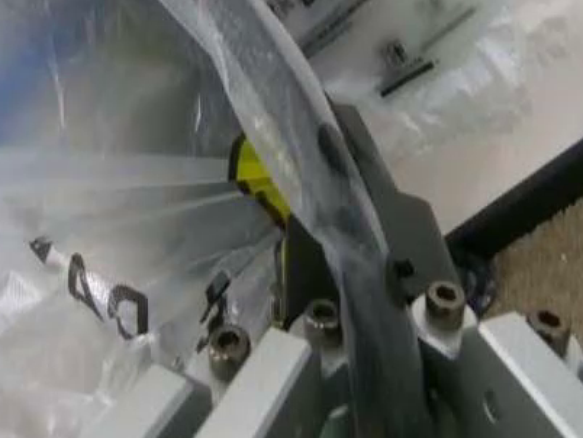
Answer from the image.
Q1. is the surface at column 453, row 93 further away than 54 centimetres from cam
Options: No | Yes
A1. No

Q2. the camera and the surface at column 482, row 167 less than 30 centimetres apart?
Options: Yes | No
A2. No

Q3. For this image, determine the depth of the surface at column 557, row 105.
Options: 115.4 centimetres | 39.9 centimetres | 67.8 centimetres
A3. 39.9 centimetres

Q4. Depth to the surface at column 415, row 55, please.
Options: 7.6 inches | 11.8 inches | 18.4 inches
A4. 11.8 inches

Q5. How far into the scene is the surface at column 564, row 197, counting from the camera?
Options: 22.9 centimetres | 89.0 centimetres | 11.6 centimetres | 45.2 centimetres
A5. 45.2 centimetres

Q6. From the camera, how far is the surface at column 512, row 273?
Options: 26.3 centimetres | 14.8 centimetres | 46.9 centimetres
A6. 46.9 centimetres

